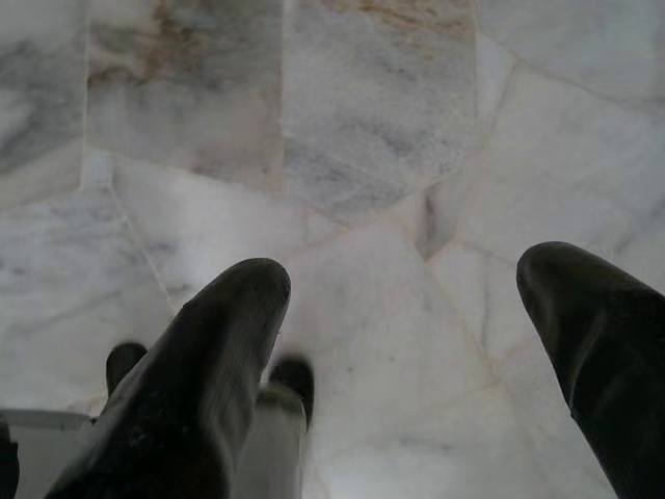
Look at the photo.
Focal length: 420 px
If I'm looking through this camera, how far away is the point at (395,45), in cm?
Estimated at 69.9cm.
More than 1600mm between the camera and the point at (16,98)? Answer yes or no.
No
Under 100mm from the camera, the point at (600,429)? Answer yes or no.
Yes
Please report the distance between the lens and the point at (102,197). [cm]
66.3cm, roughly.
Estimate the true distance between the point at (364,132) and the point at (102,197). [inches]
Around 16.8in.
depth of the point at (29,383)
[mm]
Estimated at 647mm.
